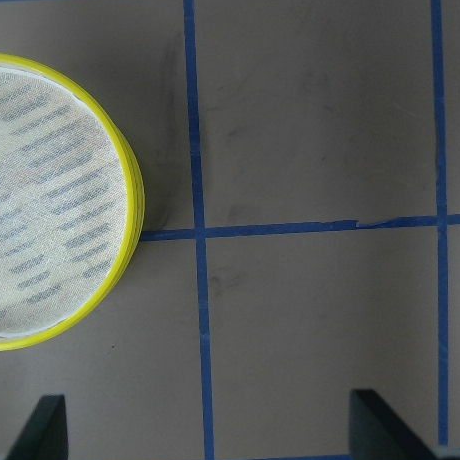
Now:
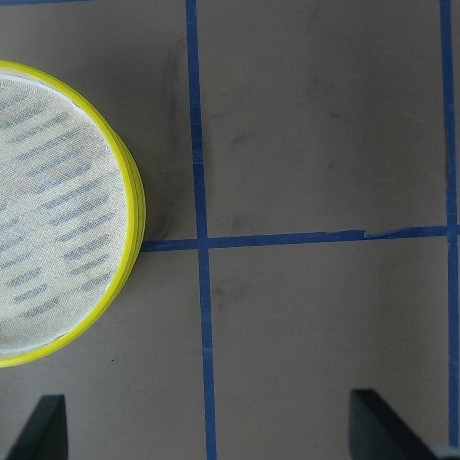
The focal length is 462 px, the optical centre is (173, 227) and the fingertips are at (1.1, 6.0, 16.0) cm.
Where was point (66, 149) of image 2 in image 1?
[67, 140]
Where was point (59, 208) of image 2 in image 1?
[61, 197]
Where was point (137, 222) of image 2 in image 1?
[136, 211]
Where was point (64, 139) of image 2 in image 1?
[66, 131]
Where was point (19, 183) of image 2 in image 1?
[22, 173]
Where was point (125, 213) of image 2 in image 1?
[125, 202]
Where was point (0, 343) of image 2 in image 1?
[4, 327]
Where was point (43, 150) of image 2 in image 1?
[45, 141]
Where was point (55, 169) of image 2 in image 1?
[57, 160]
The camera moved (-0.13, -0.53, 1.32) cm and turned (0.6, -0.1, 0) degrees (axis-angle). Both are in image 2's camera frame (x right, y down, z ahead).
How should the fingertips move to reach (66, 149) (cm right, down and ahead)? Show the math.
In image 1: (67, 140)
Lens distortion: small
With the camera's turn undone = (67, 140) rotated by (-0.6, 0.1, 0) degrees = (68, 145)
Parallax in y = 145 - 149 = -4 px, too small to triangulate
Depth by eye ≈ 35.0 cm
Right of the camera = (x - centre x) × depth / focal length = (66 - 173) × 35.0 / 462 = -8.1 cm
Down from the camera = (y - centre y) × depth / focal length = (149 - 227) × 35.0 / 462 = -5.9 cm
From the fingertips = (right, down, depth) - fingertips = (-8.1, -5.9, 35.0) - (1.1, 6.0, 16.0) = (-9.2, -11.9, 19.0) cm
Would the fingertips close on that exact spot? no
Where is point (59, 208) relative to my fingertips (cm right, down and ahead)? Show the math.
In image 1: (61, 197)
Lens distortion: small
With the camera's turn undone = (61, 197) rotated by (-0.6, 0.1, 0) degrees = (62, 202)
Parallax in y = 202 - 208 = -6 px, too small to triangulate
Depth by eye ≈ 35.3 cm
Right of the camera = (x - centre x) × depth / focal length = (59 - 173) × 35.3 / 462 = -8.7 cm
Down from the camera = (y - centre y) × depth / focal length = (208 - 227) × 35.3 / 462 = -1.5 cm
From the fingertips = (right, down, depth) - fingertips = (-8.7, -1.5, 35.3) - (1.1, 6.0, 16.0) = (-9.8, -7.5, 19.3) cm
Would the fingertips close on that exact spot? no
